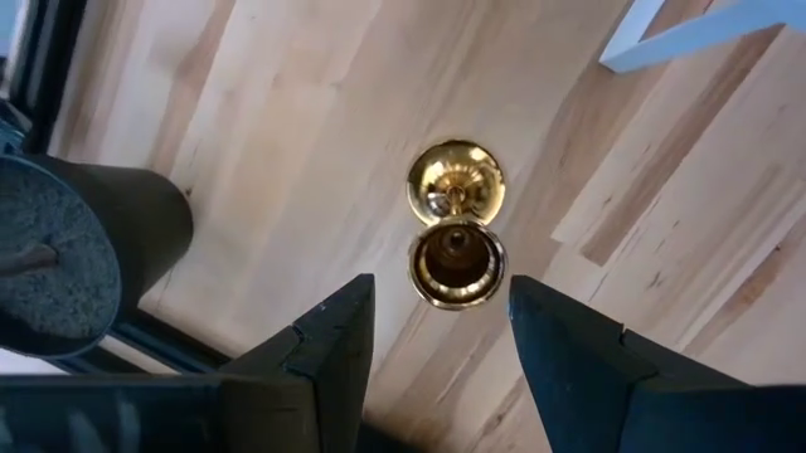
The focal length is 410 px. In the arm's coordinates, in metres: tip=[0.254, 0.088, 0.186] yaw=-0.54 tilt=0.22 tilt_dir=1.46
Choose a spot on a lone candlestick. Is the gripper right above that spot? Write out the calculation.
Lone candlestick: pixel (456, 225)
Where the gripper would land: (443, 274)
Offset right in the picture ≈ 0.004 m
Offset up in the picture ≈ 0.016 m
Picture right, in the arm's axes = (cos(yaw), sin(yaw)) = (cos(-0.54), sin(-0.54)) = (0.858, -0.514)
Picture up, in the arm's axes = (-sin(yaw), cos(yaw)) = (0.514, 0.858)
Move = offset right * picture right + offset up * picture up = 0.004 * (0.858, -0.514) + 0.016 * (0.514, 0.858) = (0.012, 0.012) m
Goal = tip + move = (0.254, 0.088) + (0.012, 0.012) = (0.266, 0.100) m
Length of the move = sqrt(0.012^2 + 0.012^2) = 0.017 m
Lined up (within 0.02 m)? 0.017 < 0.02, so yes
